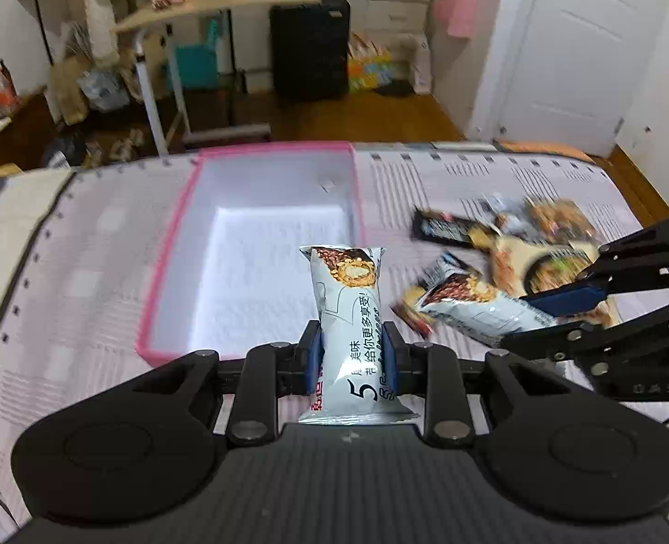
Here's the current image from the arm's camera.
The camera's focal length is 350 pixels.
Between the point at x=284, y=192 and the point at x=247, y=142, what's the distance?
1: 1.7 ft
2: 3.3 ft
2
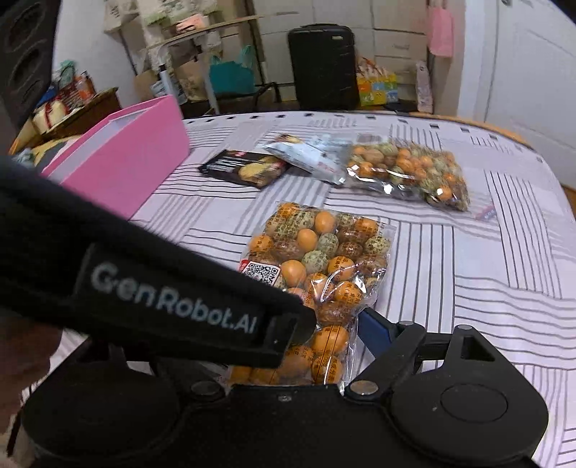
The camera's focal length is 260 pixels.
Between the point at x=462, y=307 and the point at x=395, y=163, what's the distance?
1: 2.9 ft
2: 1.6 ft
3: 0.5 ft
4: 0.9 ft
3
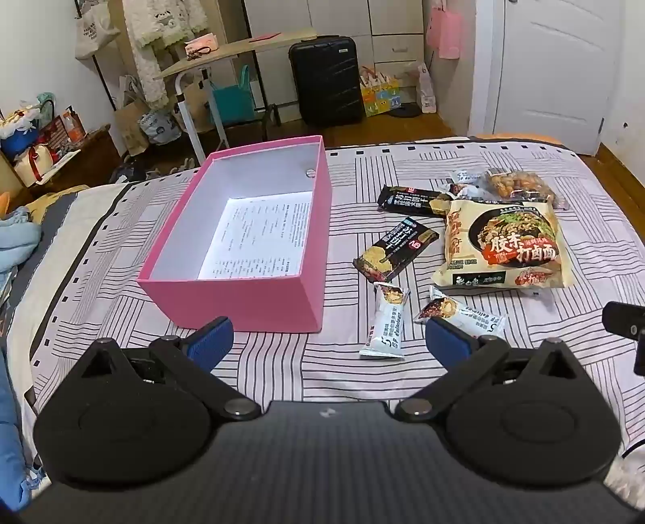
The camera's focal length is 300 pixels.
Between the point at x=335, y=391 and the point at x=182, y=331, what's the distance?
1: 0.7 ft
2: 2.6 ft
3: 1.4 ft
1
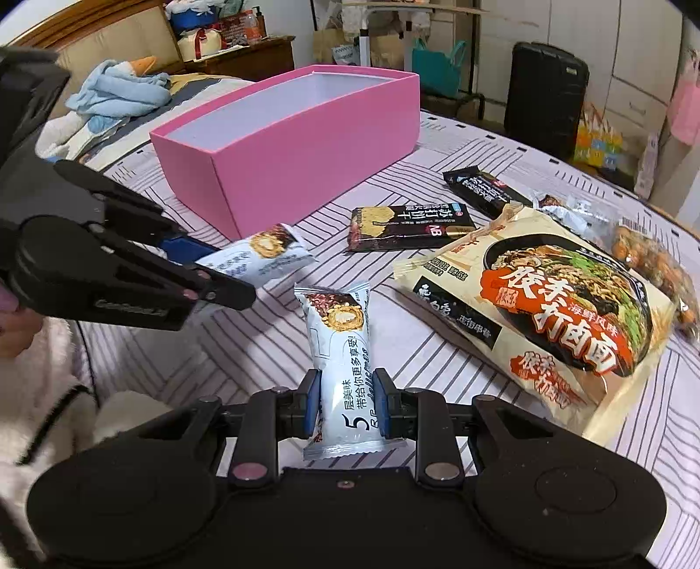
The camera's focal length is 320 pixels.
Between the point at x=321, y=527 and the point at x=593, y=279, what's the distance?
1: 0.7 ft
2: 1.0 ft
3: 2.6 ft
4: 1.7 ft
1
